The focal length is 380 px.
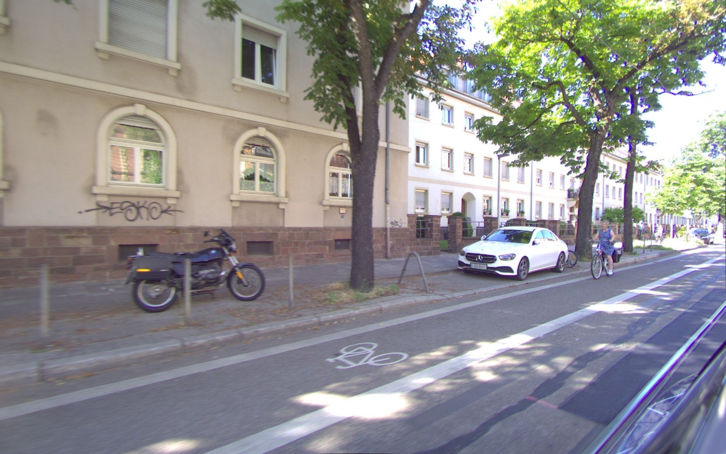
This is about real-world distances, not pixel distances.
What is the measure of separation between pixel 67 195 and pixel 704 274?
17042 mm

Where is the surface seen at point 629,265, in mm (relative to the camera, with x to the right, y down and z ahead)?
(10590, 1604, 14672)

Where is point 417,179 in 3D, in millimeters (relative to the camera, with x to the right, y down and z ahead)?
(3813, -2623, 23988)

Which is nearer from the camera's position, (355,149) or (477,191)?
(355,149)

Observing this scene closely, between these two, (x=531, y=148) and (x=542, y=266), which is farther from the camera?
(x=531, y=148)

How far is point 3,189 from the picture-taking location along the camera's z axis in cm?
713

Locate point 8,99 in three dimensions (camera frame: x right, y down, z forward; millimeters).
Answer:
(-6714, -2274, 7199)

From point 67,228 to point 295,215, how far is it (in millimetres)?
5470

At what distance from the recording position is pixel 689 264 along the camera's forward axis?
49.6ft

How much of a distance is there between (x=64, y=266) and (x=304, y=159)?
21.1 ft

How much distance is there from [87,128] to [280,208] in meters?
4.87

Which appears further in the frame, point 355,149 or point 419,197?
point 419,197

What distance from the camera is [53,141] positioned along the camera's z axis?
7.62 metres

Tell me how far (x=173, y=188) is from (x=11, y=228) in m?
3.01

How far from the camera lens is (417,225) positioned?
51.1 feet

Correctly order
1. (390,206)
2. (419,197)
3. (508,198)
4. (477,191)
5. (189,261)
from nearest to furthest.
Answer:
(189,261), (390,206), (419,197), (477,191), (508,198)

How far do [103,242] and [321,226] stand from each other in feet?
18.9

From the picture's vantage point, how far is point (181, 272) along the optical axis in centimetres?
598

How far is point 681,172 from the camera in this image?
26.8 m

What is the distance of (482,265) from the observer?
10.5 meters

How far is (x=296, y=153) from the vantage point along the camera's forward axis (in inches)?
446

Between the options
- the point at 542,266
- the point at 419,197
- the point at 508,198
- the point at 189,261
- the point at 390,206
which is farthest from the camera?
the point at 508,198

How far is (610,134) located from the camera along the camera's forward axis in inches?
626
